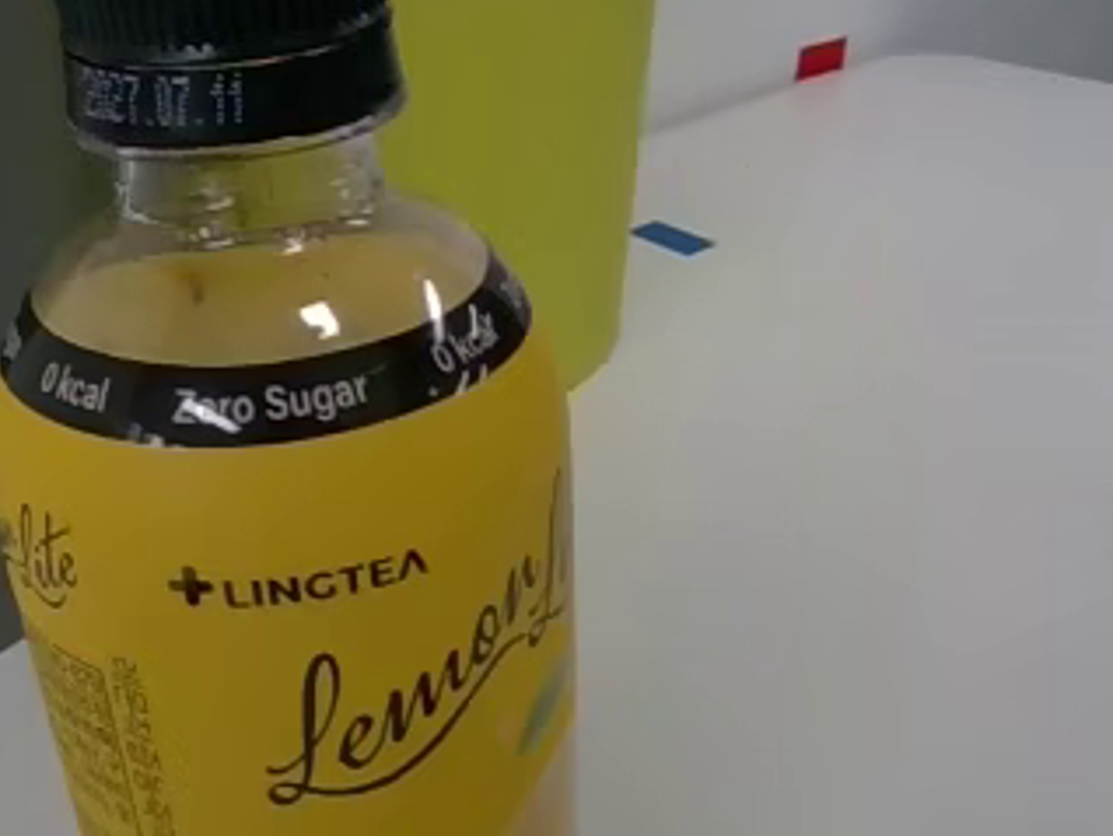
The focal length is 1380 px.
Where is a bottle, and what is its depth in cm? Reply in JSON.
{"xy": [292, 680], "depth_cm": 13.1}
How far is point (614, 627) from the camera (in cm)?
36.4
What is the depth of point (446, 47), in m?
0.386
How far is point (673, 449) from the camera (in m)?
0.443
